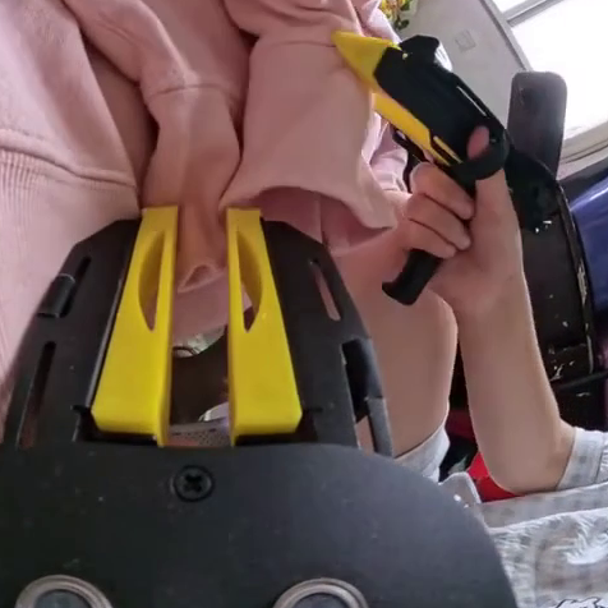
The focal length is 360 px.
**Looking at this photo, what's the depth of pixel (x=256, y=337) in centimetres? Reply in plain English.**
Roughly 8.1 centimeters.

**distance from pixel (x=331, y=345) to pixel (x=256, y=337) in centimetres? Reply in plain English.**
The distance is about 1.7 centimeters.

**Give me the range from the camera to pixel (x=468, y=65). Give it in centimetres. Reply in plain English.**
The depth is 134.2 centimeters.

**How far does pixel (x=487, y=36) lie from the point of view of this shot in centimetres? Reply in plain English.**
125.3 centimeters, roughly.

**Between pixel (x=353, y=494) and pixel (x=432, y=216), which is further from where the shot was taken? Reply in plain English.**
The farther one is pixel (x=432, y=216).

